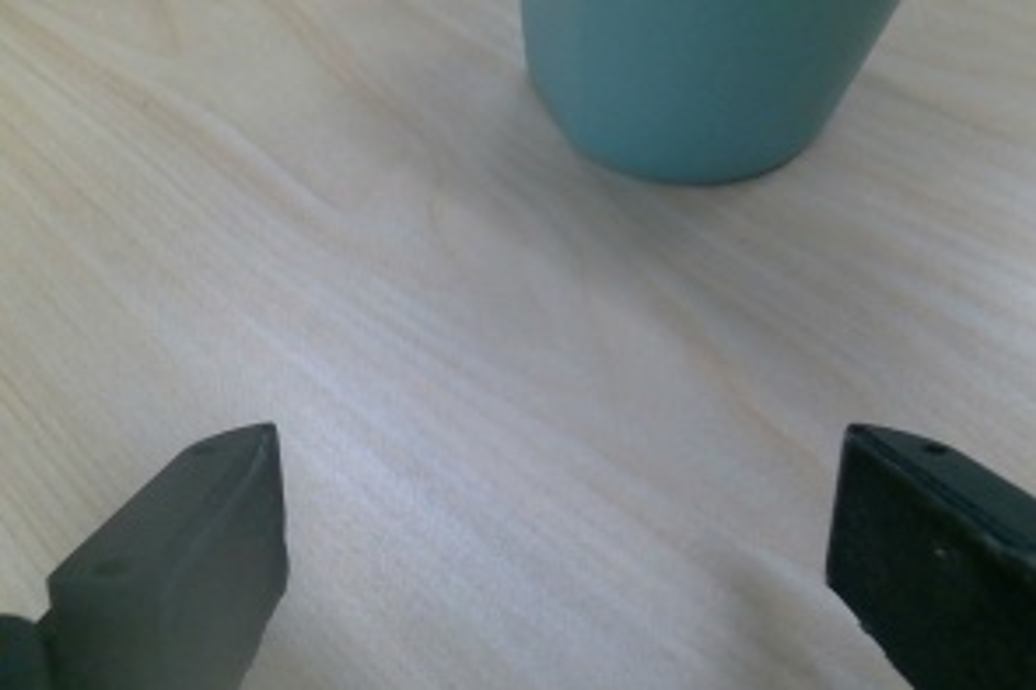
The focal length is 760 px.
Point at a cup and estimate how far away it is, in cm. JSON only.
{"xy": [691, 89], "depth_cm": 14.1}
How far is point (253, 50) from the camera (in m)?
0.189
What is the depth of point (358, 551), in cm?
12.5
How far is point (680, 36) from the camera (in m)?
0.132
